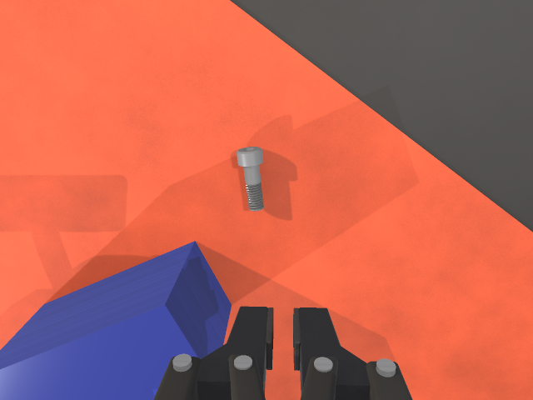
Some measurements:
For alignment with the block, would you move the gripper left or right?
left
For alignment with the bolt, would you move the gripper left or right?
left
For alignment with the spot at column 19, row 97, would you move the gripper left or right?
left
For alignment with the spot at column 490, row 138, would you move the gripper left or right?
right
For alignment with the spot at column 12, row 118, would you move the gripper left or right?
left
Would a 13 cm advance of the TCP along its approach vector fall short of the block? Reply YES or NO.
NO.
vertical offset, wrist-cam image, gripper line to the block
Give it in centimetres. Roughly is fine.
down by 6
